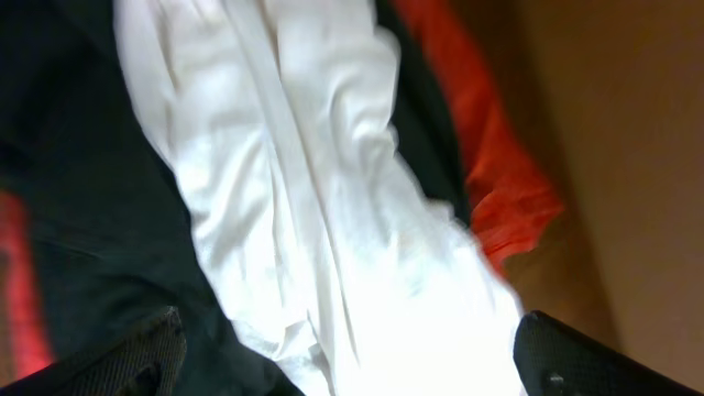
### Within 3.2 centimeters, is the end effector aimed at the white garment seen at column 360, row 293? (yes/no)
no

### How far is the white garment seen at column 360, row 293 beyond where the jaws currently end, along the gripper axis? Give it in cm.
7.8 centimeters along the approach axis.

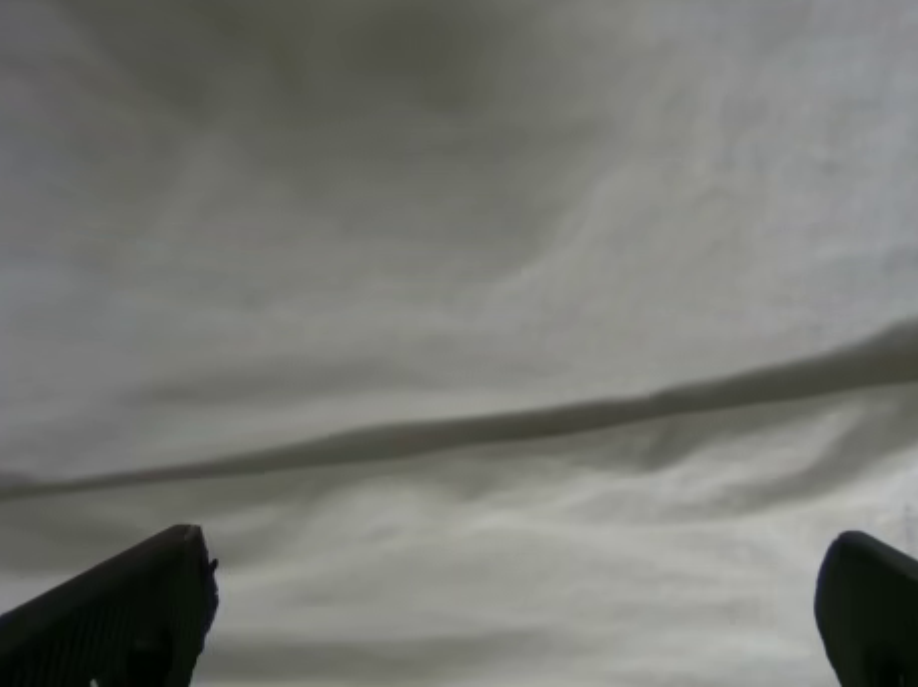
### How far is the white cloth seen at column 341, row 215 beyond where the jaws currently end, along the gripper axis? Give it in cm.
11.2 centimeters along the approach axis.

